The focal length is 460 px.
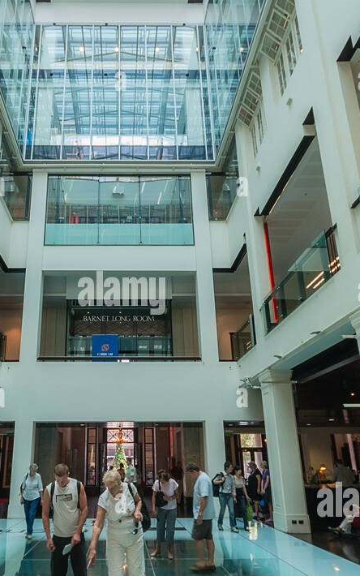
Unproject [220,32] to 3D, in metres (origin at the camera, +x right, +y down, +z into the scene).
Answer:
(1.40, -9.78, 19.31)

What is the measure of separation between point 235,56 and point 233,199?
15.9 ft

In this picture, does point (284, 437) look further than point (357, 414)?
No

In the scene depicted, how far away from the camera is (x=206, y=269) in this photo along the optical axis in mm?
18739

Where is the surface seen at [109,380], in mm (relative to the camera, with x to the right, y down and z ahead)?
(-2574, 3368, 16149)

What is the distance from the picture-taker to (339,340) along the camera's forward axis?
9999 millimetres

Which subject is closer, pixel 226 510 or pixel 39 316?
pixel 226 510

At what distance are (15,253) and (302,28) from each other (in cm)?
1210

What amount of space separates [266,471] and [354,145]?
11.2 metres

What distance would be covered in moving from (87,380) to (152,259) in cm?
560

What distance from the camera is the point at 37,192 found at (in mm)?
19210

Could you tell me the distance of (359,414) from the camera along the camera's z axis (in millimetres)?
17059

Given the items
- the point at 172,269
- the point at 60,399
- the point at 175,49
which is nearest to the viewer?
the point at 60,399

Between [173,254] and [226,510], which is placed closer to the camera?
[226,510]

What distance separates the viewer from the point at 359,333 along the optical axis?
8.46m

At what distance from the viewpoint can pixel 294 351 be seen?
11.2 meters

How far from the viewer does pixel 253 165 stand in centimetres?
1610

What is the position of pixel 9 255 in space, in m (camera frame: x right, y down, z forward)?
(-6.75, -1.25, 17.71)

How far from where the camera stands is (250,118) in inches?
673

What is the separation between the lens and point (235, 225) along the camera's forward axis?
59.8 ft

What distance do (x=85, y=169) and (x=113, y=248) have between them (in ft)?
13.2

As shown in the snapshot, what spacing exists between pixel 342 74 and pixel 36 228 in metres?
12.4

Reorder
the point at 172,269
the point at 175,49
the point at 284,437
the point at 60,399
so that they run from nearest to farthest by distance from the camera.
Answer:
the point at 284,437
the point at 60,399
the point at 172,269
the point at 175,49
